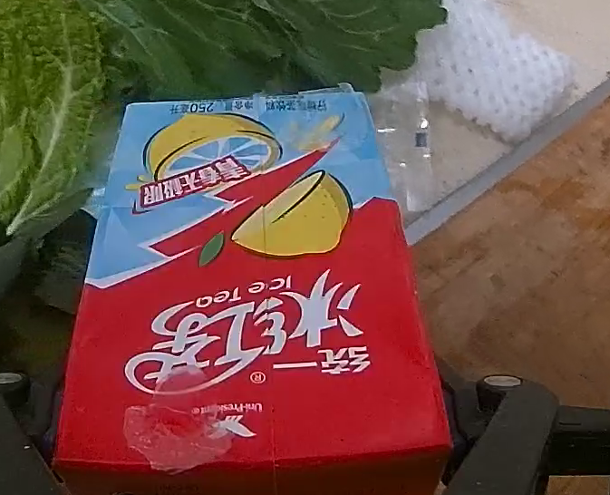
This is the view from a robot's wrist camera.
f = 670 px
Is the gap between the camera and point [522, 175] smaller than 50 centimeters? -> Yes.
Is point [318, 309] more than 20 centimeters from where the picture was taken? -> No.
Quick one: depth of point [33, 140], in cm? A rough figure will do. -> 26 centimeters.
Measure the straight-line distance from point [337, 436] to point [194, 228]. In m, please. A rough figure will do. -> 0.05 meters.
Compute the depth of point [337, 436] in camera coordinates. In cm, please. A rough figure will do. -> 9 centimeters.
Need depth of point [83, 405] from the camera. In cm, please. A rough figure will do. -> 10 centimeters.
